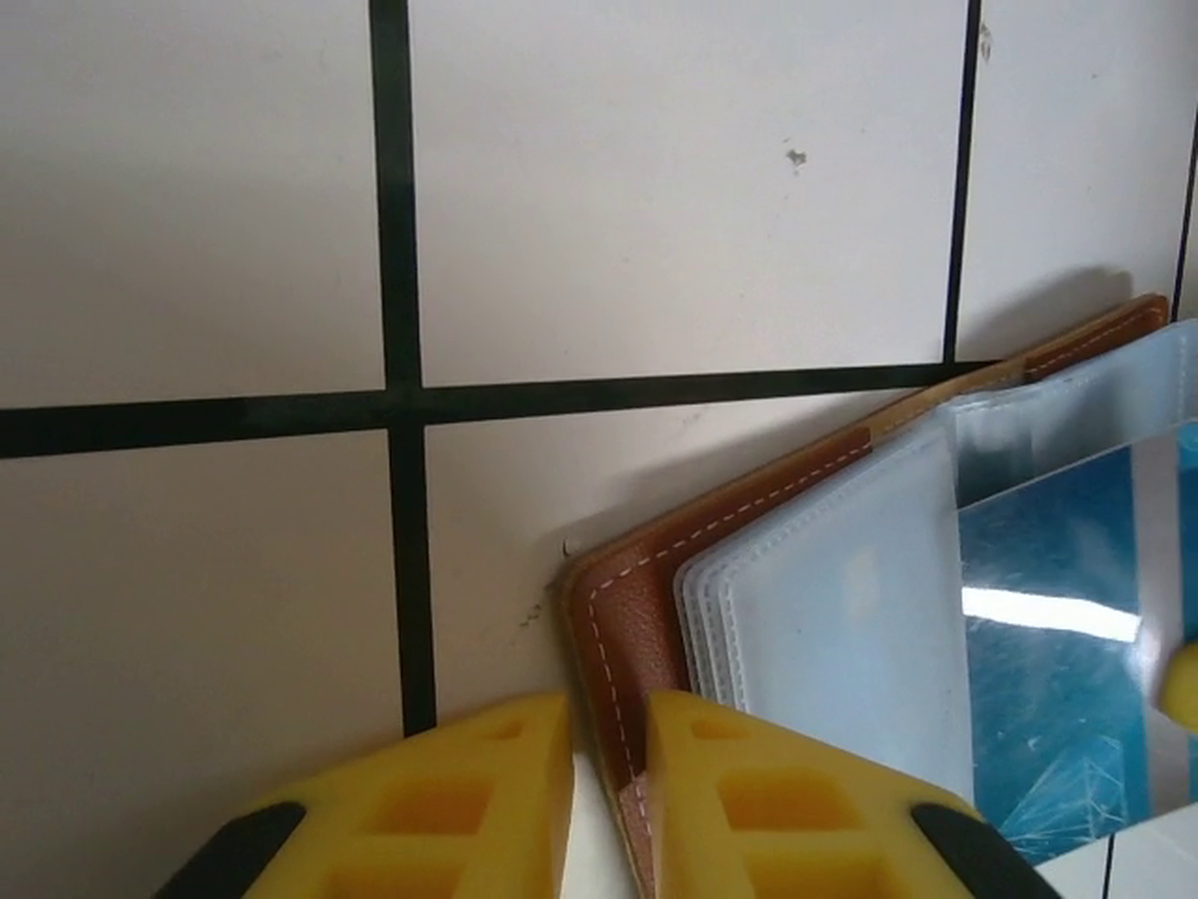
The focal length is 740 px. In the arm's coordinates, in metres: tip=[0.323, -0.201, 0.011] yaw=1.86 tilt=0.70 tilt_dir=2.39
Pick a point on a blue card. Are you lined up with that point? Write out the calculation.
Blue card: at (1058, 675)
Where the gripper would land, going straight down: (606, 723)
Gap right in the image: about 0.089 m
Gap up in the image: about -0.011 m (measured parallel to the ground, though from here the point appears above the landing spot)
Image right, in the arm's axes = (cos(yaw), sin(yaw)) = (cos(1.86), sin(1.86)) = (-0.285, 0.958)
Image up, in the arm's axes = (-sin(yaw), cos(yaw)) = (-0.958, -0.285)
Move = gap right * image right + gap up * image up = 0.089 * (-0.285, 0.958) + (-0.011) * (-0.958, -0.285) = (-0.015, 0.088) m
Target = tip + move = (0.323, -0.201) + (-0.015, 0.088) = (0.308, -0.113) m
Distance to move = sqrt((-0.015)^2 + 0.088^2) = 0.089 m
Lined up (within 0.02 m)? 0.089 >= 0.02, so no
